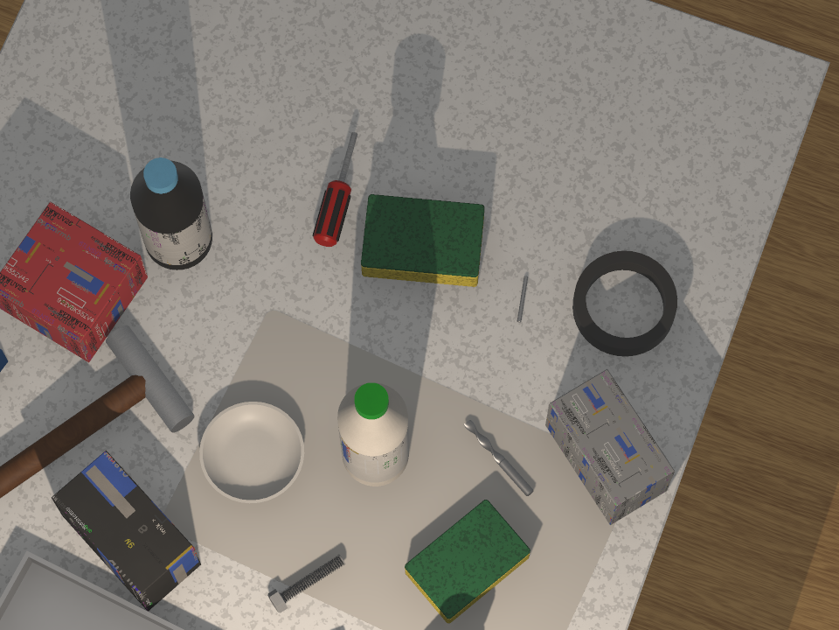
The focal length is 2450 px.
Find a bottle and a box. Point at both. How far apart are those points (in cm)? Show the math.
Bottle: pixel (171, 213), depth ≈ 224.5 cm
Box: pixel (70, 282), depth ≈ 229.7 cm
Difference in the image plane ≈ 11.8 cm
Depth difference = 229.7 − 224.5 = 5.2 cm
Straight-line distance = √(difference in the image plane² + depth difference²) = √(11.8² + 5.2²) = 12.9 cm
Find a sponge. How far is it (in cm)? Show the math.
Location: (467, 561)
Opposite edges: (424, 596), (509, 525)
Size in pixels = √((509 − 424)² + (596 − 525)²) = 111 px
Real size ≈ 10.2 cm
Depth = focal length × real size / size in pixels = 2450 × 10.2 / 111 = 225.1 cm
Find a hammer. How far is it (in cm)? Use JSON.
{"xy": [104, 410], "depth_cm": 230.1}
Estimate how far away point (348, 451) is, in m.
2.22
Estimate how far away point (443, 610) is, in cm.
223.8
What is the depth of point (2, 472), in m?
2.28
